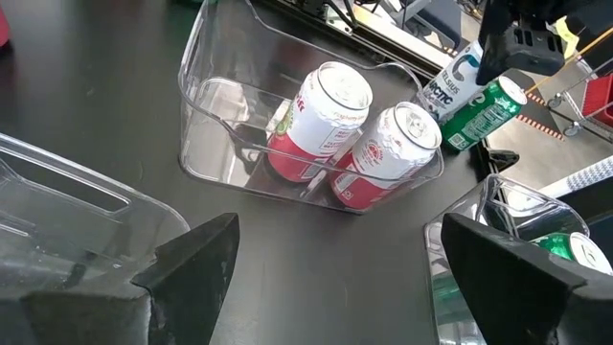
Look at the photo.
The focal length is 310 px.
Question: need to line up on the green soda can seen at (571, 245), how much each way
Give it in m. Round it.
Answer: Right 0.24 m / down 0.11 m.

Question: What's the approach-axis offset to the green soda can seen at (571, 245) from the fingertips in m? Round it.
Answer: 0.16 m.

